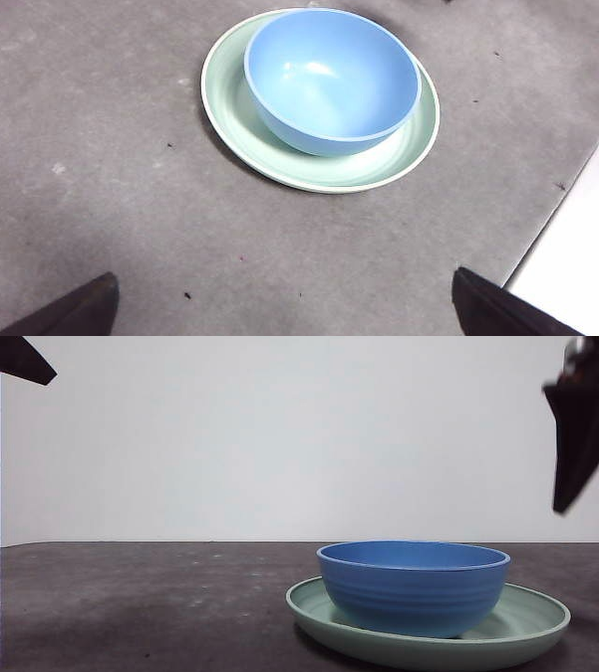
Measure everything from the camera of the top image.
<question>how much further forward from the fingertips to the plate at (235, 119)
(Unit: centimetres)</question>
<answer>25.3</answer>
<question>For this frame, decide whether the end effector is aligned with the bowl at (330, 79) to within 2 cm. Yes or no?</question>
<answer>No</answer>
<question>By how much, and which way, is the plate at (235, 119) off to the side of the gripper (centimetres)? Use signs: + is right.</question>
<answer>-4.3</answer>
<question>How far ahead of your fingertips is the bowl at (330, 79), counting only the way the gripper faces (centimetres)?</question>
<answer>30.2</answer>
